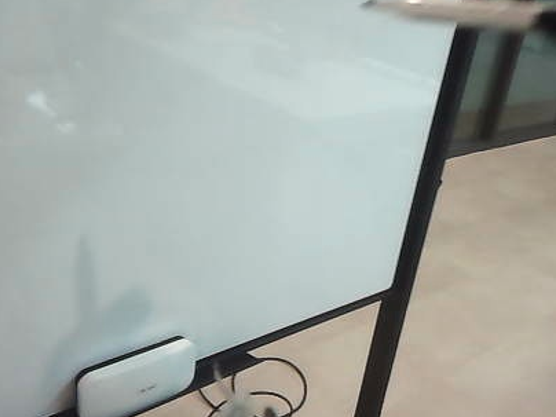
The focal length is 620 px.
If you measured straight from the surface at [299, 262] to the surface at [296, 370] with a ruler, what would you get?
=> about 107.8 cm
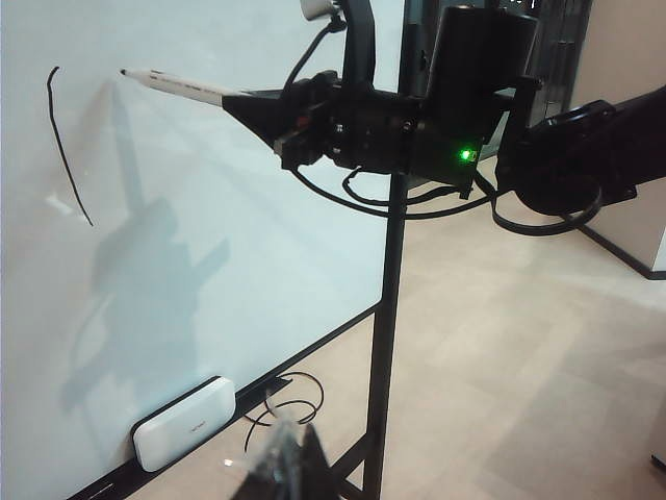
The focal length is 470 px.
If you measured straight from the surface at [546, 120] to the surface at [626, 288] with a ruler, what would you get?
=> about 247.0 cm
